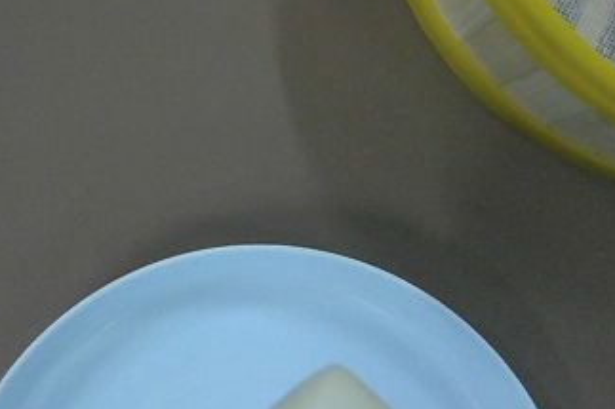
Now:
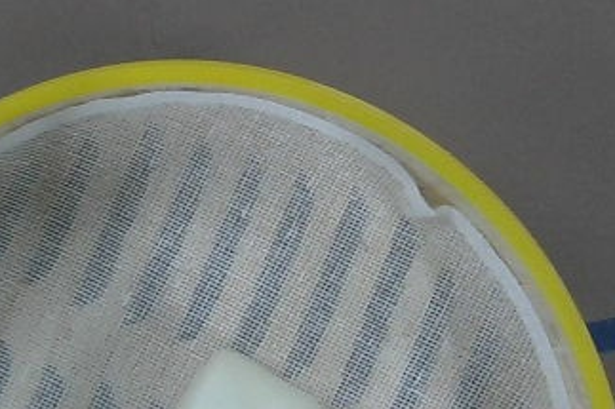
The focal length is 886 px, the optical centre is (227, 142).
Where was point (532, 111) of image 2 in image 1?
out of view
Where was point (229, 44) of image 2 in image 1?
out of view
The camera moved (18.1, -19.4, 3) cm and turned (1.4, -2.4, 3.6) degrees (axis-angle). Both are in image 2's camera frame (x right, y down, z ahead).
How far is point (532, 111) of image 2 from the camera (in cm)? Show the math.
Match in image 1: out of view, so can't triangulate
Depth ≈ 27.4 cm
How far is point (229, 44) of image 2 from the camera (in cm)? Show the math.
Match in image 1: out of view, so can't triangulate
Depth ≈ 27.7 cm
